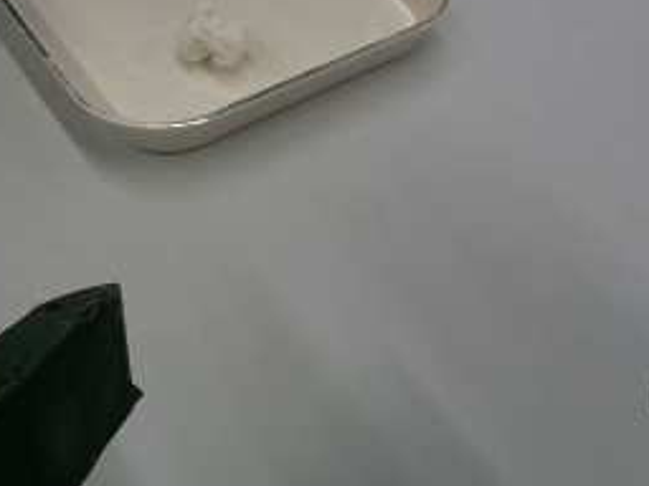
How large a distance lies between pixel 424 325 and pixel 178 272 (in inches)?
2.82

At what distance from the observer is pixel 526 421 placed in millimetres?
143

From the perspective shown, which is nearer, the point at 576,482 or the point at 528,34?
the point at 576,482

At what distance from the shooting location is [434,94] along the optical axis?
0.212 metres

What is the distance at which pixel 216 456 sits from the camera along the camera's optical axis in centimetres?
13.0

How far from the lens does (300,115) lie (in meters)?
0.198

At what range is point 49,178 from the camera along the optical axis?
0.559ft

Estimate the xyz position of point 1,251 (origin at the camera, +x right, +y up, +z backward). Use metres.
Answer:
(-0.090, -0.003, -0.155)

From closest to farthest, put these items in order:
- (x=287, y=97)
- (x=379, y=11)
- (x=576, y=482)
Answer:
(x=576, y=482)
(x=287, y=97)
(x=379, y=11)

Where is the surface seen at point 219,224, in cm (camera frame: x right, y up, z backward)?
(-3.2, 0.6, -16.8)

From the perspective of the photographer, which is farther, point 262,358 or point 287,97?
point 287,97

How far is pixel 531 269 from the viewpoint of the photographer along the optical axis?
0.171 meters

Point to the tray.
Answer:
(183, 130)

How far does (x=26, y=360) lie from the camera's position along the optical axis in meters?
0.065

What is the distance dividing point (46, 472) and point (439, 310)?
0.376ft

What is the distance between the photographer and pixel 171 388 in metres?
0.138

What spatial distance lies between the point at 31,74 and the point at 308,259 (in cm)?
11.9

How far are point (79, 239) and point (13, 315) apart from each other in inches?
1.07
